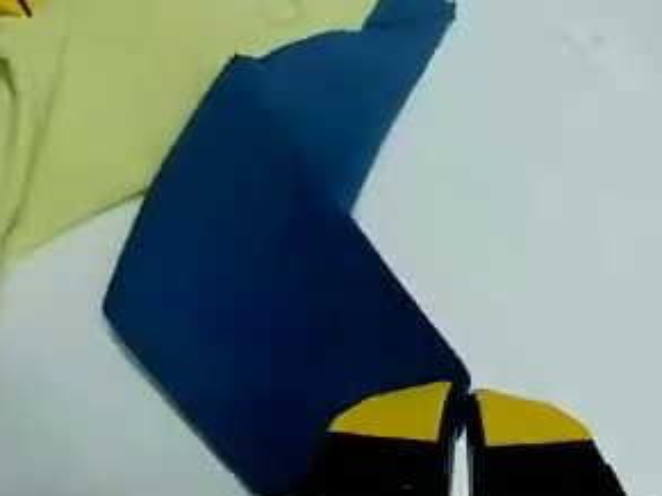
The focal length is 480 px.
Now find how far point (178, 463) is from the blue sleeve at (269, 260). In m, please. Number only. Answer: 0.085
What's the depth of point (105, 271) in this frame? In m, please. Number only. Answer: 0.185
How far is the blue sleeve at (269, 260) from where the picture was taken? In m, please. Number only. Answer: 0.181
